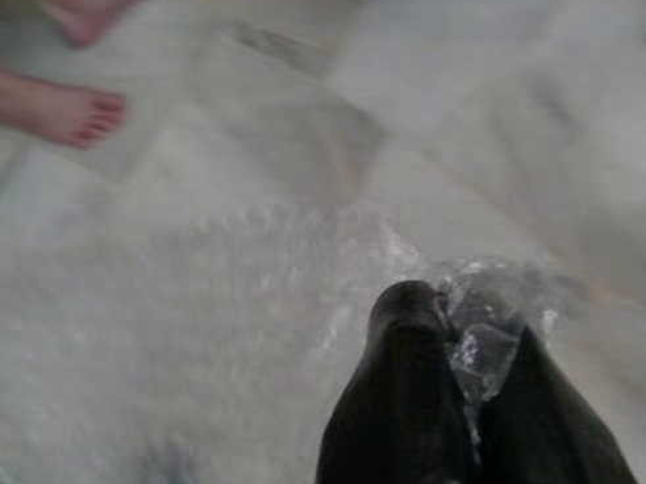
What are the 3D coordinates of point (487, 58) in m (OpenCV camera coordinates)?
(0.252, -0.281, 0.809)

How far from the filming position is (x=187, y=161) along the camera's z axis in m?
0.828

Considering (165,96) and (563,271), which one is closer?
(563,271)

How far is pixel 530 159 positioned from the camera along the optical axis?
749mm

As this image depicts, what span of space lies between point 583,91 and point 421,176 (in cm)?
28.3

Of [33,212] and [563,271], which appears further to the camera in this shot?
[33,212]

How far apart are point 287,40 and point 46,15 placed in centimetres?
36.9

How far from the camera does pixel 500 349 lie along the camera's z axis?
70 mm

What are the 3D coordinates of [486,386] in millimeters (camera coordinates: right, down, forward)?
(20, 18, 64)

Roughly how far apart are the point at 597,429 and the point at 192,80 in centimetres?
87.8

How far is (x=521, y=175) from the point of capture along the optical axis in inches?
29.15

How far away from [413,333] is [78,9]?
96.3 cm

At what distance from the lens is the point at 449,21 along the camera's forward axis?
0.833m

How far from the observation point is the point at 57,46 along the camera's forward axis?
91.2cm

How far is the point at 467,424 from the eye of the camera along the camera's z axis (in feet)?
0.194

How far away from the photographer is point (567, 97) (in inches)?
30.62
